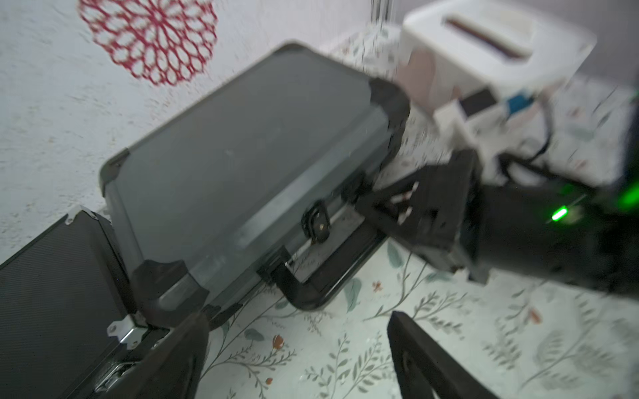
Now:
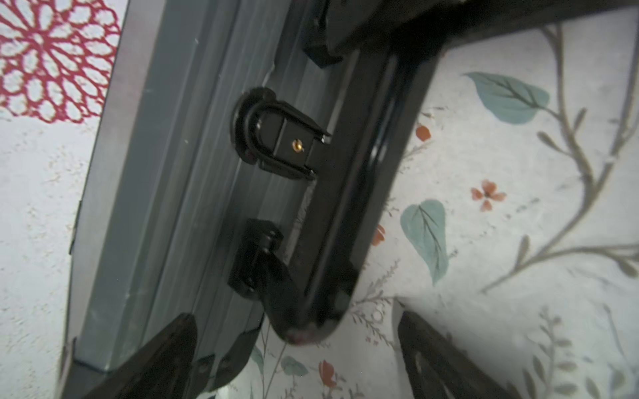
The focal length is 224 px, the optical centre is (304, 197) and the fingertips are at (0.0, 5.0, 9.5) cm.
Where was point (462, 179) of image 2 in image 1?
[371, 277]
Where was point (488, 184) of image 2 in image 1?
[378, 283]
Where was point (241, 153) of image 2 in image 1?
[303, 224]
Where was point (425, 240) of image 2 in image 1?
[350, 293]
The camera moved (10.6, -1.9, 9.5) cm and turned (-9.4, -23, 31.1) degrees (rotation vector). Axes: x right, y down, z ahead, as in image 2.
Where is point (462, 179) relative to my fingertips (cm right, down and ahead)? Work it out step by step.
In image 1: (371, 277)
Lens distortion: small, but non-square pixels can throw off triangulation
Depth by eye ~ 8.6 cm
Right of the camera = (x - centre x) * depth / focal length = (462 - 304) * 8.6 / 224 = 6.1 cm
Down from the camera = (y - centre y) * depth / focal length = (179 - 197) * 8.6 / 224 = -0.7 cm
Offset = (right, down, depth) - fingertips = (6.1, -0.7, 8.6) - (0.0, 5.0, 9.5) = (6.1, -5.7, -0.9) cm
Between the fingers? no
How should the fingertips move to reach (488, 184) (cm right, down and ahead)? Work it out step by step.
In image 1: (378, 283)
Lens distortion: small, but non-square pixels can throw off triangulation
Depth by eye ~ 8.1 cm
Right of the camera = (x - centre x) * depth / focal length = (488 - 304) * 8.1 / 224 = 6.7 cm
Down from the camera = (y - centre y) * depth / focal length = (184 - 197) * 8.1 / 224 = -0.5 cm
Offset = (right, down, depth) - fingertips = (6.7, -0.5, 8.1) - (0.0, 5.0, 9.5) = (6.7, -5.5, -1.4) cm
Between the fingers? no
